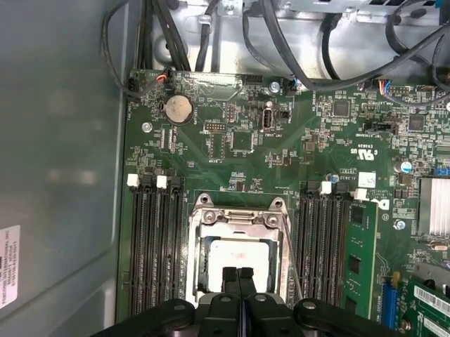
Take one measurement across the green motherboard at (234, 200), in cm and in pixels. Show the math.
True size ≈ 22.5 cm
Endpoints: (122, 195), (419, 209)
Size in the image = √((419 - 122)² + (209 - 195)²) = 297 px
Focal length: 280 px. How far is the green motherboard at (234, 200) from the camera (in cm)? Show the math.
Distance from the camera = focal length × true size / size in the image = 280 × 22.5 / 297 = 21.2 cm
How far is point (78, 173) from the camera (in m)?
0.152
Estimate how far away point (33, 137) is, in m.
0.114
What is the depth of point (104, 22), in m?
0.169
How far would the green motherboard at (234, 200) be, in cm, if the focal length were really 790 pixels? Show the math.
Distance from the camera = focal length × true size / size in the image = 790 × 22.5 / 297 = 59.8 cm
